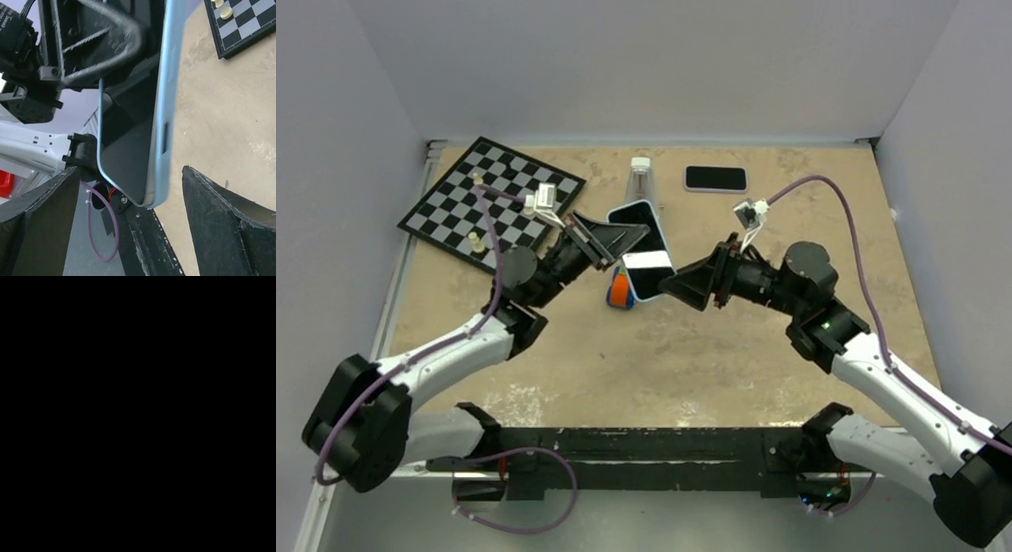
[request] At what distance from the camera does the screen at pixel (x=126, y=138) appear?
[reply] 7 inches
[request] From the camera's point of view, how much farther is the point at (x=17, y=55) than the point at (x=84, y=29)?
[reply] 3 inches
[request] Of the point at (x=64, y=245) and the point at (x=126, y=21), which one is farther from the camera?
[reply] the point at (x=126, y=21)
